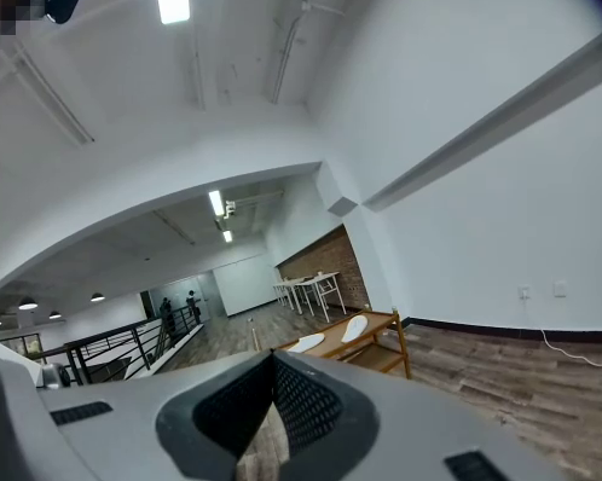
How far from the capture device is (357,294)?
2.811 metres

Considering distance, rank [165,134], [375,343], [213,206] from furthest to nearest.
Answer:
1. [213,206]
2. [165,134]
3. [375,343]

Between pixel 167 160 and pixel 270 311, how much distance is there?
496.5 cm

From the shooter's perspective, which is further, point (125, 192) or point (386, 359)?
point (125, 192)

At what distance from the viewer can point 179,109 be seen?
5.744 ft

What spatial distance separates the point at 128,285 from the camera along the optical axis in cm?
436.3

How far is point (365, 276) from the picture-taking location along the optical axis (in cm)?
223.6

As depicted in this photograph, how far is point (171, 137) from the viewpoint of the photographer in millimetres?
1655

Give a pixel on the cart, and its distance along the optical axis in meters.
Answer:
[401,342], 0.815 meters

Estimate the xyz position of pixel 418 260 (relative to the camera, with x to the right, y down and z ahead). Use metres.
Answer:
(1.176, 0.171, 1.698)

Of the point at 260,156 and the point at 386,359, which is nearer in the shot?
the point at 386,359

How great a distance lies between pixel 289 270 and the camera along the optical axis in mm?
5751

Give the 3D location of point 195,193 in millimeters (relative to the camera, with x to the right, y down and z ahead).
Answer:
(-1104, -524, 1741)

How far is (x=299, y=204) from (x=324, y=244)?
92.9 cm

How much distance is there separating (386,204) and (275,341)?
2.586 m

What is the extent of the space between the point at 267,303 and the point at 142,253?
4.663 metres

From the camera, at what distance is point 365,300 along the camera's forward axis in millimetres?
2632

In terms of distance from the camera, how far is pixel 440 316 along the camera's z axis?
1.526 metres
